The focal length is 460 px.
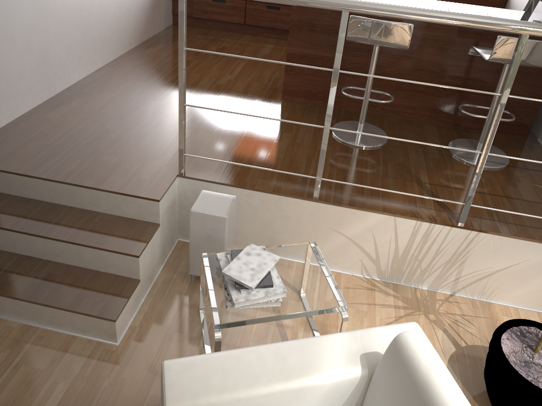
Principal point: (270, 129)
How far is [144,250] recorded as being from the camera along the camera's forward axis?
7.38 feet

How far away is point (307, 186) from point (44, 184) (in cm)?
140

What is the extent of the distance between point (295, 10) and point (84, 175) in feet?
5.97

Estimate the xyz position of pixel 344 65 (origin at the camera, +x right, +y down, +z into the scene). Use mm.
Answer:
(548, -469, 3439)

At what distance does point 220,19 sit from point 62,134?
9.08 feet

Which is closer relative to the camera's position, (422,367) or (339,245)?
(422,367)

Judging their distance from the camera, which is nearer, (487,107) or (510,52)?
(510,52)

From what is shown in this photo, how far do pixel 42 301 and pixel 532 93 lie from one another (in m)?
3.27

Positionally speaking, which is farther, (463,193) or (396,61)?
(396,61)

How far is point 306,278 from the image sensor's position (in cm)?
202

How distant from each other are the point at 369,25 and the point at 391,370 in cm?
187

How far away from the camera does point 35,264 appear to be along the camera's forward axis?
7.50 feet

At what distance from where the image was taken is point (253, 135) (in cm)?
306

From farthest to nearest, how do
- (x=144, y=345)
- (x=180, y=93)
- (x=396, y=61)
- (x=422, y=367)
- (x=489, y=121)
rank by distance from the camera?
(x=396, y=61) → (x=489, y=121) → (x=180, y=93) → (x=144, y=345) → (x=422, y=367)

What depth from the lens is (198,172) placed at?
2607mm

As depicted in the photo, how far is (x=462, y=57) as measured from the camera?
128 inches

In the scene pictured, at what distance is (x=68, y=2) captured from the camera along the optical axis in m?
3.33

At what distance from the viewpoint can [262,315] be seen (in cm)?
182

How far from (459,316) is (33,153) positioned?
2487 mm

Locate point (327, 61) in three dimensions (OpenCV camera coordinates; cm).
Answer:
(42, -51, 345)

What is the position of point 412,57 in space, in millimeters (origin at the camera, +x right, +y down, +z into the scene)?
(1010, -513, 3320)

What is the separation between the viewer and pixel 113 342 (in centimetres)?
209

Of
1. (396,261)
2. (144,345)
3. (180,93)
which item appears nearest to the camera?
(144,345)
